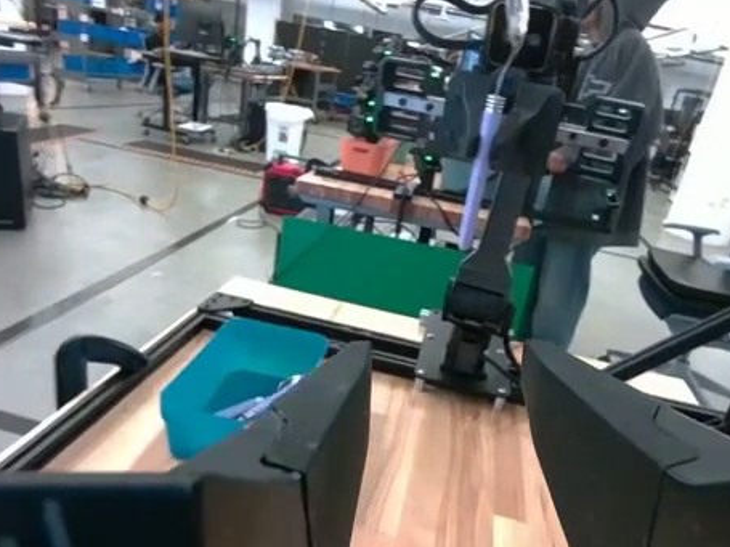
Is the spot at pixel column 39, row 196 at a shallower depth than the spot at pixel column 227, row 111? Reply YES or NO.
YES
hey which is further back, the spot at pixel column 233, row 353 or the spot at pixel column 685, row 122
spot at pixel column 685, row 122
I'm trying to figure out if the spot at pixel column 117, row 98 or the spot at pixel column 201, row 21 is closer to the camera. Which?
spot at pixel column 201, row 21
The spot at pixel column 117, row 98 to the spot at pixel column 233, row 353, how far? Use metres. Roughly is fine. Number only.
6.5
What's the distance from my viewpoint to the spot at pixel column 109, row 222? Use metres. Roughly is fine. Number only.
3.6
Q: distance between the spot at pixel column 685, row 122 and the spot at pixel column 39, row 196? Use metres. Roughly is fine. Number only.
5.2
